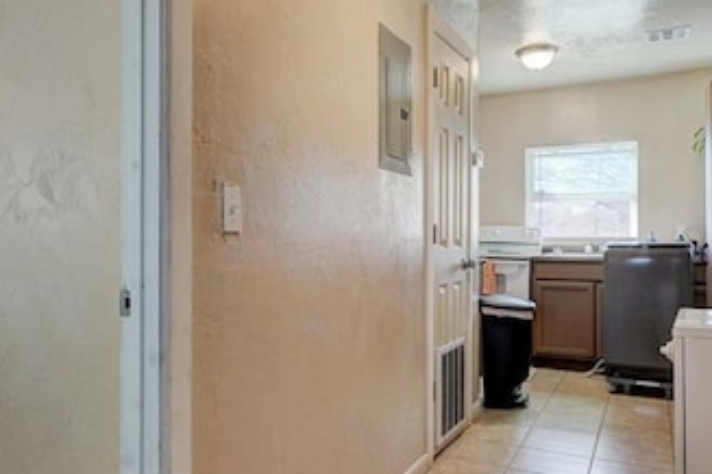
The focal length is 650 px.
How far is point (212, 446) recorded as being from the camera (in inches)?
62.4

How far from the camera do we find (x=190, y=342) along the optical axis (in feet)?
4.89

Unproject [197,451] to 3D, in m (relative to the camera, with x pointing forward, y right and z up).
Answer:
(1.52, -0.39, -0.51)

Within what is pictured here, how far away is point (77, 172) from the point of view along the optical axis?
1.88 metres

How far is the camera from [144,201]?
1425 millimetres

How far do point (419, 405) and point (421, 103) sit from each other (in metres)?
1.39

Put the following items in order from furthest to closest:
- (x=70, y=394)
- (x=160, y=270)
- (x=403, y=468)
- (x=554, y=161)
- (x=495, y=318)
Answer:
1. (x=554, y=161)
2. (x=495, y=318)
3. (x=403, y=468)
4. (x=70, y=394)
5. (x=160, y=270)

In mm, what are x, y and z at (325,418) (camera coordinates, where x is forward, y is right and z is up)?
(2131, -109, -595)

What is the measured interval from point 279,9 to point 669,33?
146 inches

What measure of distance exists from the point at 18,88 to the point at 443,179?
2.08m

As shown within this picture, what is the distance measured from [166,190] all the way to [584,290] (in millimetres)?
4773

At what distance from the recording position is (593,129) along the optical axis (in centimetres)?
610

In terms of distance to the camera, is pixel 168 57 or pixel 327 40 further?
pixel 327 40

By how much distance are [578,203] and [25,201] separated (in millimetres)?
5182

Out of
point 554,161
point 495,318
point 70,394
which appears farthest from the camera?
point 554,161

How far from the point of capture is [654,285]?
16.1 ft

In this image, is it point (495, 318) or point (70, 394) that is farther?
point (495, 318)

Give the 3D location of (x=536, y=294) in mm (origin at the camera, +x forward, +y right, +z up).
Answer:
(5754, 1492, -492)

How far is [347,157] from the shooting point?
229cm

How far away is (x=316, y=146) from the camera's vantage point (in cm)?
207

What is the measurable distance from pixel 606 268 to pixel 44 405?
415 centimetres

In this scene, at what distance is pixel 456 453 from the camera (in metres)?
3.40

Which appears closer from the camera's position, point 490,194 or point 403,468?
point 403,468
